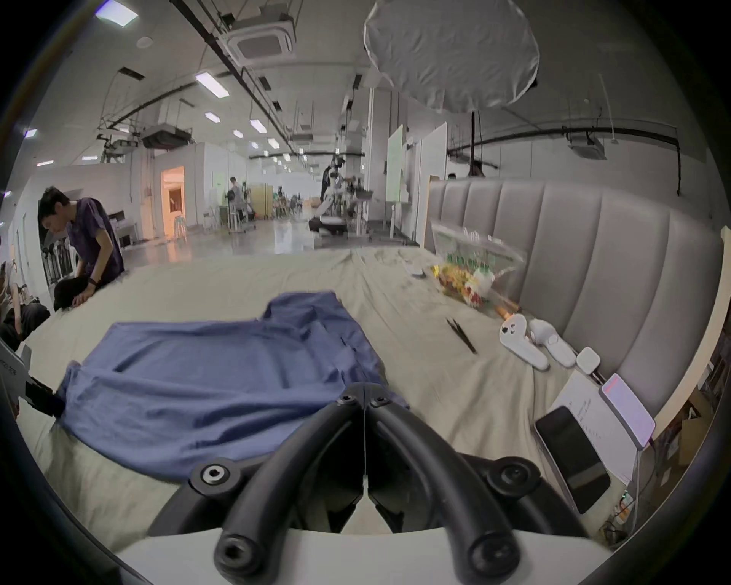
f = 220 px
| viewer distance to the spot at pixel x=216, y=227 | 527 centimetres |
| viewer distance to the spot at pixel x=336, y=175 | 359 centimetres |
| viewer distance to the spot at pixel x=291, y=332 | 36 centimetres |
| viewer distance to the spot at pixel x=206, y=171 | 474 centimetres |
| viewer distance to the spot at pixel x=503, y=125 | 473 centimetres |
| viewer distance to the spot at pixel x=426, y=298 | 54 centimetres |
